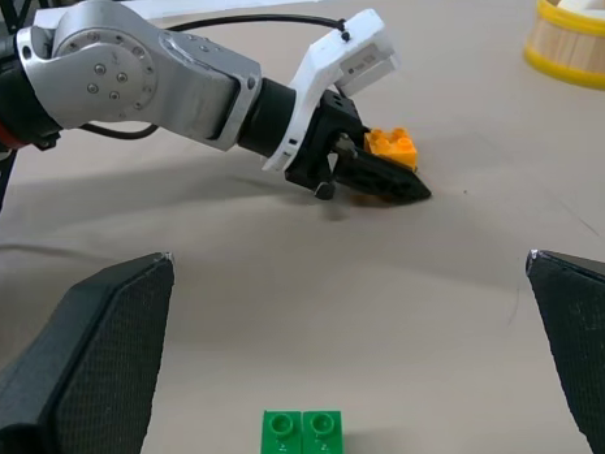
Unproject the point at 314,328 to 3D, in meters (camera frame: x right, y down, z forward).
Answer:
(0.006, 0.053, 0.273)

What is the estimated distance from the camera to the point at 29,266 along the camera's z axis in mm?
319

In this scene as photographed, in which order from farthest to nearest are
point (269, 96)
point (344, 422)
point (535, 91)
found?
point (535, 91) > point (269, 96) > point (344, 422)

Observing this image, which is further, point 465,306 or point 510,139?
point 510,139

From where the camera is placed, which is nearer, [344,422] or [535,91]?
[344,422]

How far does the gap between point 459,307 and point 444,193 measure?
4.21 inches

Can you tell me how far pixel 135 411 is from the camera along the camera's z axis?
8.0cm

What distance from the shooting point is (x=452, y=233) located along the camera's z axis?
0.33 metres

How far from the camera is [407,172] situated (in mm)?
351

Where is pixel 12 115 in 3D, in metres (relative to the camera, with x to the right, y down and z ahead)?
(-0.156, -0.060, 0.274)

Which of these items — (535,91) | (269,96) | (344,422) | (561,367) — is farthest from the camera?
(535,91)

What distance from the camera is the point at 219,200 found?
0.36 meters

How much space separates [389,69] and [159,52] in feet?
0.47

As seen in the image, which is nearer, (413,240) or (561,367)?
(561,367)

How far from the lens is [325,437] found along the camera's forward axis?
0.623 feet

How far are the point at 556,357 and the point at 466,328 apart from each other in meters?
0.18

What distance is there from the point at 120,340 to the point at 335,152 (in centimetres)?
27.0

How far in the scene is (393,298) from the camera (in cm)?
28.8

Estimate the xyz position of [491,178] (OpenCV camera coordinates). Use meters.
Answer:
(0.137, -0.035, 0.375)

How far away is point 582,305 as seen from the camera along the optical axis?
8.4cm

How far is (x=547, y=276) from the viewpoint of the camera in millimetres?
95

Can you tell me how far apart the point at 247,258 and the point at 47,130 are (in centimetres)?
13.5

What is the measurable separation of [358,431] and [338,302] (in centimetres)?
7.6
